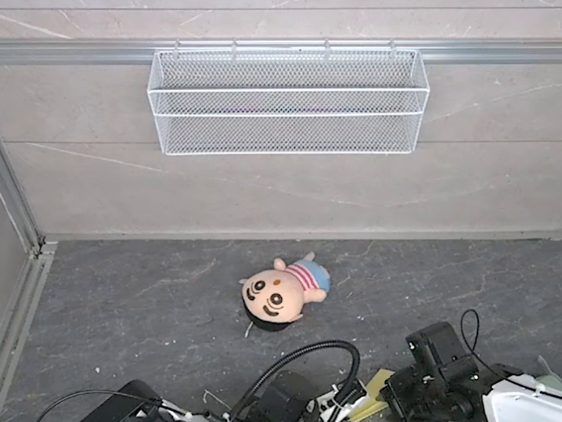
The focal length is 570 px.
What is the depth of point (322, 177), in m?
1.167
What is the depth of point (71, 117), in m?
1.053
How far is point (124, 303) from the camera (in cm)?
111.7
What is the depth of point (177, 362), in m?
1.031
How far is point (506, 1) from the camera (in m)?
0.895
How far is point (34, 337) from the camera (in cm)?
107.4
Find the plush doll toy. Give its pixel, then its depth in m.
(275, 297), 1.024 m
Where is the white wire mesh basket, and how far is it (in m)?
(192, 113), 0.958 m
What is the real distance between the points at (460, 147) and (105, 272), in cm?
75.1
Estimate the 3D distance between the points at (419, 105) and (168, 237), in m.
0.605
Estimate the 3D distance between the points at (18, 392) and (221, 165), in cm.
56.3
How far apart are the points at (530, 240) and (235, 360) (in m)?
0.703
